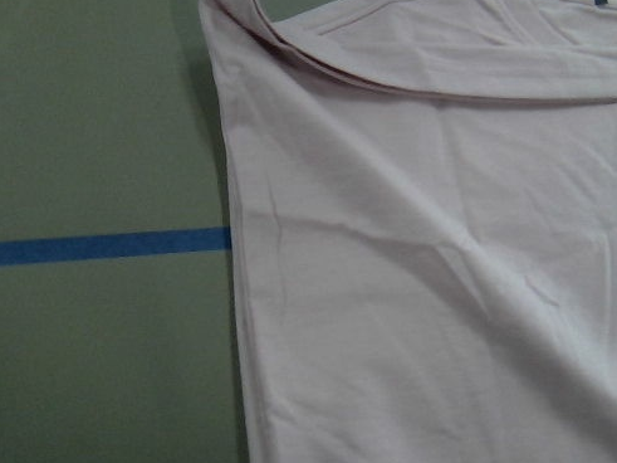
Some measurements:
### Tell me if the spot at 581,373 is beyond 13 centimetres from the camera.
yes

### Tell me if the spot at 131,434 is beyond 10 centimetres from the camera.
yes

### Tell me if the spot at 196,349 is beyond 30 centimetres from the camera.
no

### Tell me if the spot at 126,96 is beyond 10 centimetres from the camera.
yes

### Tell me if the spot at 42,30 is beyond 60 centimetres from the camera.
no

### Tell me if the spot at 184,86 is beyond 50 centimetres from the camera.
no

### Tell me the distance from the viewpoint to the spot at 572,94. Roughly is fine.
about 30 centimetres

